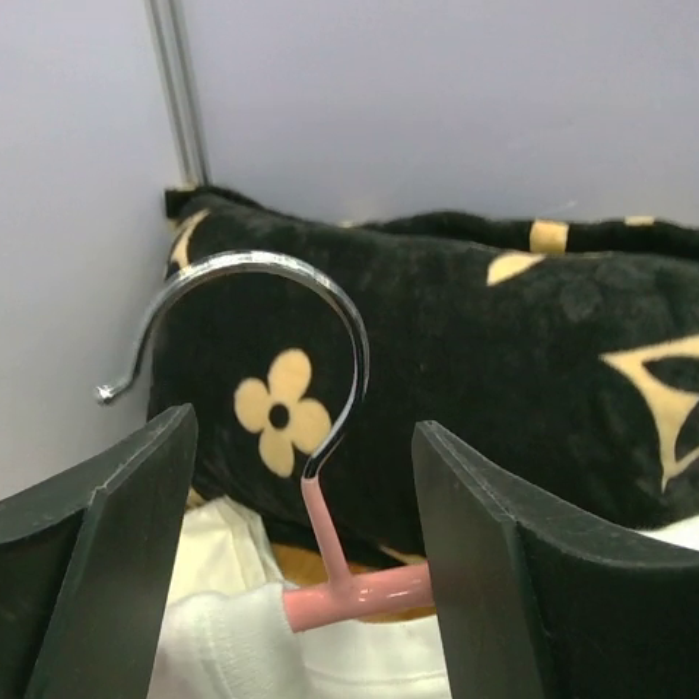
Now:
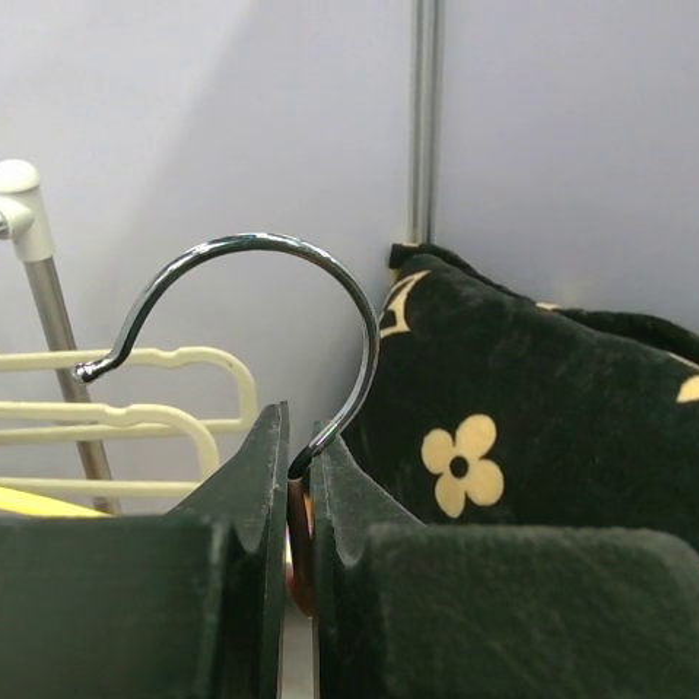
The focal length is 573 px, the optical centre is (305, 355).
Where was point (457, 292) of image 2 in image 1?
[242, 226]
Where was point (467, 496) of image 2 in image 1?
[295, 447]
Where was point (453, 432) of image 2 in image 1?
[264, 378]
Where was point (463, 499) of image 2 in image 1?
[291, 452]
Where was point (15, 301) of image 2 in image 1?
out of view
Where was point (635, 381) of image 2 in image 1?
[443, 274]
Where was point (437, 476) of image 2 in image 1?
[258, 434]
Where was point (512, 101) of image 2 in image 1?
[260, 0]
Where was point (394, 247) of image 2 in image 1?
[168, 194]
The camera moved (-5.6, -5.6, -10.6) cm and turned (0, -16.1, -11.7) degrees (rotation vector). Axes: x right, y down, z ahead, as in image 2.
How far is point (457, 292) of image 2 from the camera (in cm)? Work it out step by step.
Same point in image 1: (242, 226)
Lens distortion: small
Corrected for the turn = (242, 226) rotated by (0, 16.1, 11.7) degrees = (431, 230)
Disparity in y = 230 − 292 = -62 px
Pixels from centre = 230 − 355 = -125 px
Depth = (focal length × move down − pixels from centre × move ahead) ÷ disparity = (573 × (-5.6) − (-125) × (-10.6)) ÷ (-62) = (-3208.8 − 1325) ÷ (-62) = -4533.8 ÷ (-62) = 73.1 cm
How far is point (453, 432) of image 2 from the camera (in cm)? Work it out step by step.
Same point in image 1: (264, 378)
Lens distortion: small
Corrected for the turn = (264, 378) rotated by (0, 16.1, 11.7) degrees = (422, 386)
Disparity in y = 386 − 432 = -46 px
Pixels from centre = 386 − 355 = 31 px
Depth = (focal length × move down − pixels from centre × move ahead) ÷ disparity = (573 × (-5.6) − 31 × (-10.6)) ÷ (-46) = (-3208.8 − (-328.6)) ÷ (-46) = -2880.2 ÷ (-46) = 62.6 cm
